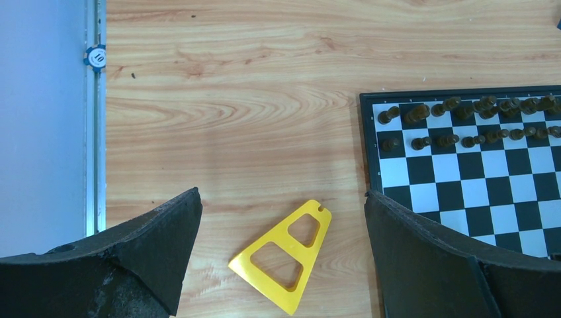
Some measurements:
point [18, 214] depth: 10.1 inches.
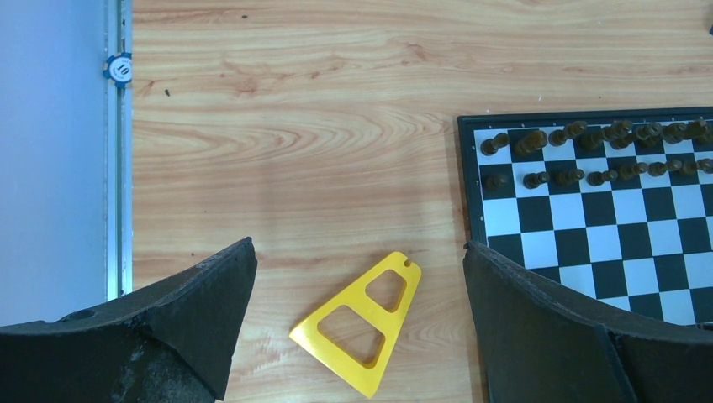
point [515, 199] depth: 14.2 inches.
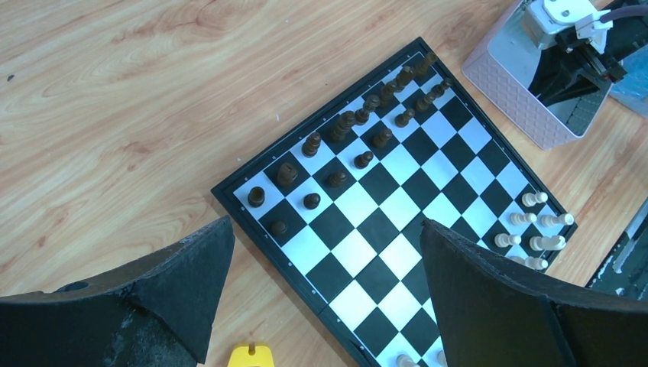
point [473, 115] depth: 16.2 inches.
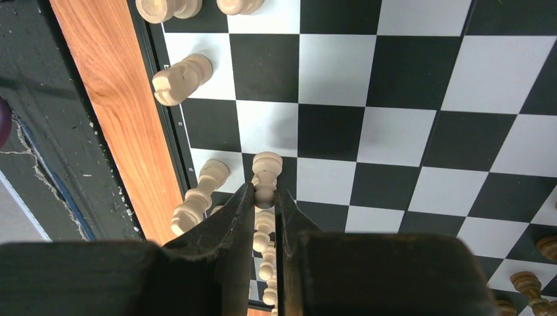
point [509, 22] depth: 4.6 inches.
